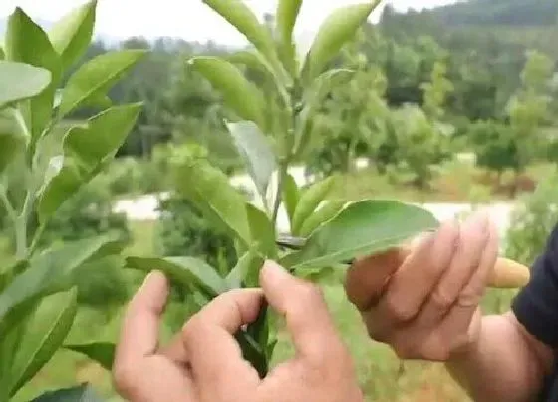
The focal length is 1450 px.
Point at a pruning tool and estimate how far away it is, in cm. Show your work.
Position in the image: (495, 279)
Opposite edges: (276, 241), (529, 277)
Size in pixels = sqrt((529 - 276)**2 + (277 - 241)**2) = 256 px
Real size ~ 17.4 cm
Depth = focal length * real size / size in pixels = 1450 * 17.4 / 256 = 98.6 cm
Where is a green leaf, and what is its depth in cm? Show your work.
Position in the image: (361, 233)
Opposite edges: (281, 261), (428, 211)
Size in pixels = sqrt((428 - 281)**2 + (261 - 211)**2) = 155 px
Real size ~ 9.0 cm
Depth = focal length * real size / size in pixels = 1450 * 9.0 / 155 = 84.2 cm
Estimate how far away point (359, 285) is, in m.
0.942
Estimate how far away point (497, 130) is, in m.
1.298
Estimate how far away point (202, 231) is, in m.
1.176
